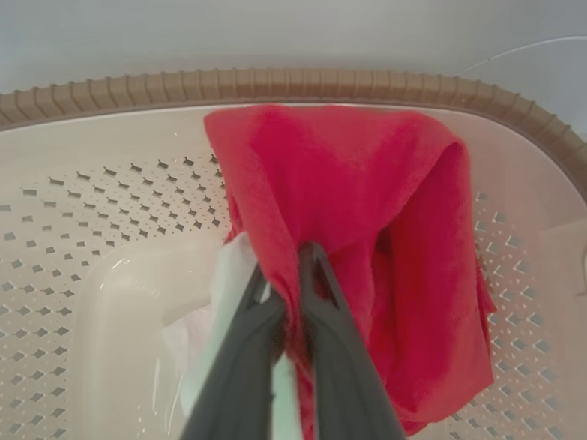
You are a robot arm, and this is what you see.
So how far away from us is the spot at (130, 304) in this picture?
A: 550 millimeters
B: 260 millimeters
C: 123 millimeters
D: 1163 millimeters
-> B: 260 millimeters
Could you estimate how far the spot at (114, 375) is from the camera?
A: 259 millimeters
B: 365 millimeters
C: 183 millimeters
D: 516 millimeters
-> A: 259 millimeters
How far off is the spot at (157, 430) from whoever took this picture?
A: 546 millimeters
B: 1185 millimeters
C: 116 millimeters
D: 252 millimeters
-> D: 252 millimeters
